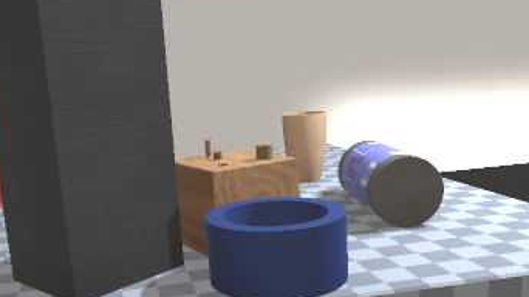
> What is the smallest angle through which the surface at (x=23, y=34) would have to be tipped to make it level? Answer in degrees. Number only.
90
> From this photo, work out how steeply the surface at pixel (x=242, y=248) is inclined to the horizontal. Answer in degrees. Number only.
90
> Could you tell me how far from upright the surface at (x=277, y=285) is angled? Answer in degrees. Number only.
0
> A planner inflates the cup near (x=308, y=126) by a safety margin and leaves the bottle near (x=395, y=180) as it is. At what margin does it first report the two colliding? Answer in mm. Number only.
56
